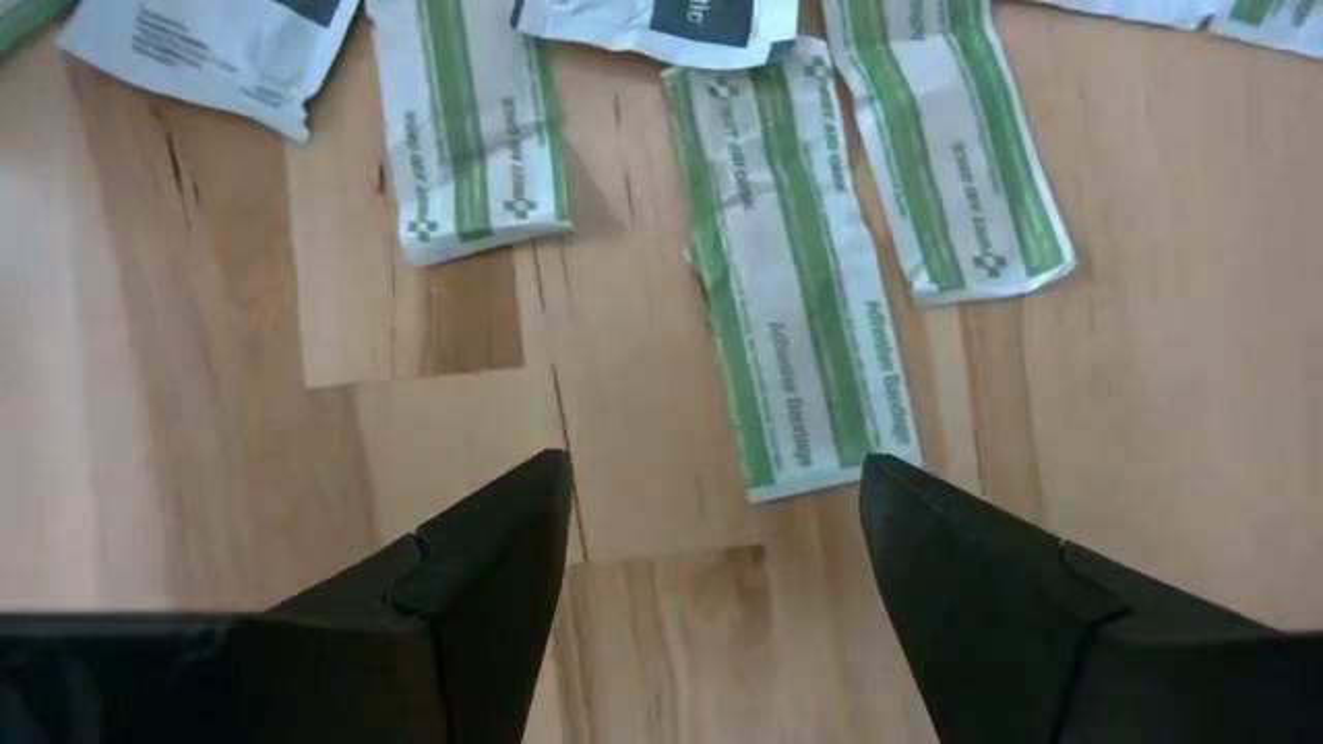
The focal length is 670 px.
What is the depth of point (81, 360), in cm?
13.0
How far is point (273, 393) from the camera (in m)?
0.130
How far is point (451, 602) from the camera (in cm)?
6.0
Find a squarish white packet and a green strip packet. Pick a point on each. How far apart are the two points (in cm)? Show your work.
Squarish white packet: at (710, 34), depth ≈ 13.3 cm
Green strip packet: at (985, 249), depth ≈ 13.2 cm
Difference in the image plane ≈ 6.9 cm
Depth difference = 13.3 − 13.2 = 0.1 cm
Straight-line distance = √(difference in the image plane² + depth difference²) = √(6.9² + 0.1²) = 6.9 cm
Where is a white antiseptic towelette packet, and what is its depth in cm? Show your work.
Pixel: (782, 257)
Opposite edges: (740, 74), (838, 484)
Size in the image = √((838 − 740)² + (484 − 74)²) = 422 px
Physical size ≈ 8.3 cm
Distance = focal length × physical size / size in the image = 670 × 8.3 / 422 = 13.2 cm
